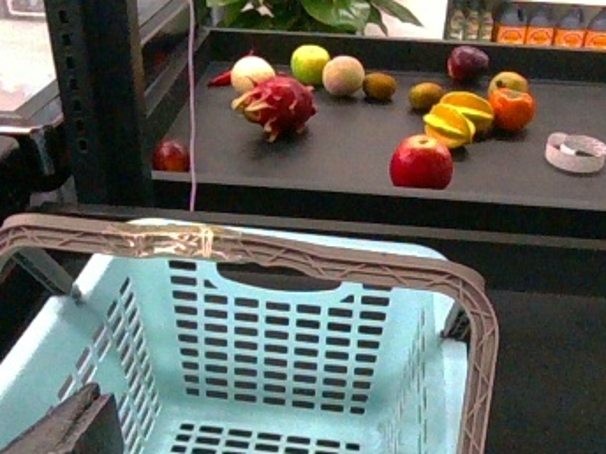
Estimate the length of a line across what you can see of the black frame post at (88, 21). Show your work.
Real size: about 9.4 cm
Edges: (50, 25), (136, 17)
Size in pixels = sqrt((136 - 50)^2 + (25 - 17)^2) = 86 px
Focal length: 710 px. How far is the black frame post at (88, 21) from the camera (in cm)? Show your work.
Depth = focal length * real size / size in pixels = 710 * 9.4 / 86 = 77.6 cm
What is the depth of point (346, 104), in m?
1.423
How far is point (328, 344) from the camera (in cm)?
64.8
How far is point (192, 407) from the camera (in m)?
0.693
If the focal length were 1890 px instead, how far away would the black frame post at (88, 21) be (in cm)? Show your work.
Depth = focal length * real size / size in pixels = 1890 * 9.4 / 86 = 206.6 cm
